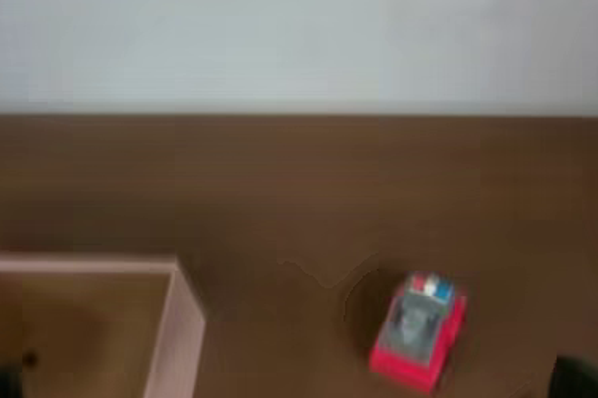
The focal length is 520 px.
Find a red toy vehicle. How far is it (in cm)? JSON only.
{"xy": [420, 330], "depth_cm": 38.4}
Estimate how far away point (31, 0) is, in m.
0.61
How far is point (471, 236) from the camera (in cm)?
51.5
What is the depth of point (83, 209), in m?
0.60
